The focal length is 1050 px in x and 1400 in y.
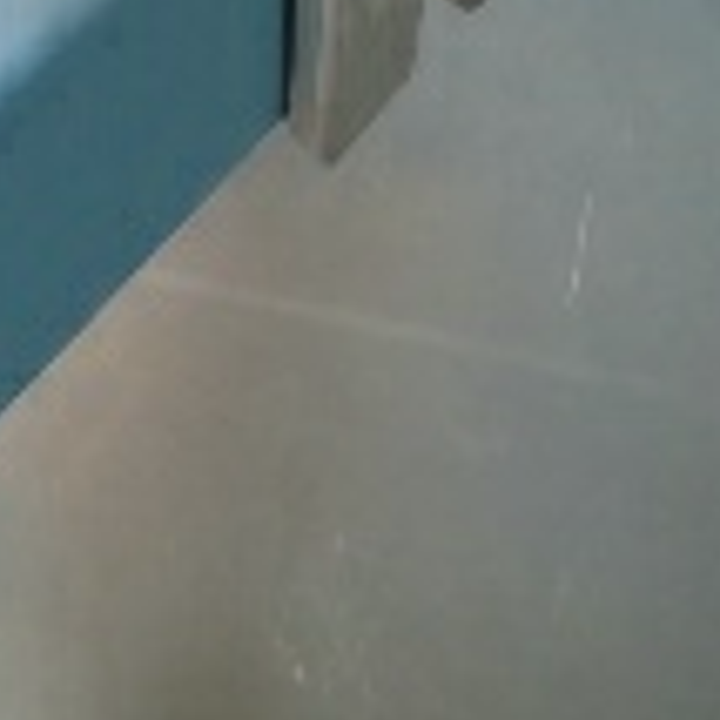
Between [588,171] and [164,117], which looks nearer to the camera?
[164,117]

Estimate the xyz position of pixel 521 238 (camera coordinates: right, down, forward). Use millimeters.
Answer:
(46, -27, 313)

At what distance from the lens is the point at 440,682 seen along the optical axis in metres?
0.260

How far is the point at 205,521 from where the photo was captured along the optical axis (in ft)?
0.880

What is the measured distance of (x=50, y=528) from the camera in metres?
0.263

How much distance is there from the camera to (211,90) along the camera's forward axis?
0.370ft

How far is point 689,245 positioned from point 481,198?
0.060m

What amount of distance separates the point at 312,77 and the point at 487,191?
0.669 ft

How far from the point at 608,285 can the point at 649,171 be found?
0.119ft

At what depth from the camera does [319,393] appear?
0.286m

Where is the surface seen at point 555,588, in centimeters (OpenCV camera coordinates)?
(4.7, 4.1, 27.2)

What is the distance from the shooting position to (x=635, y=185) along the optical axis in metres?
0.325

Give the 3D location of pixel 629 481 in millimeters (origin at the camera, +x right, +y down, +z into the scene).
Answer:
(68, 22, 286)

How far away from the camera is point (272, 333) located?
0.292 metres

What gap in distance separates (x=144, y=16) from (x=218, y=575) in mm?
178

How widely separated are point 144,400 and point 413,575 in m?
0.077

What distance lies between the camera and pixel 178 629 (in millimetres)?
257

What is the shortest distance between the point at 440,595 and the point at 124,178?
176 millimetres

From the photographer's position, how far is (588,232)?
1.039 feet
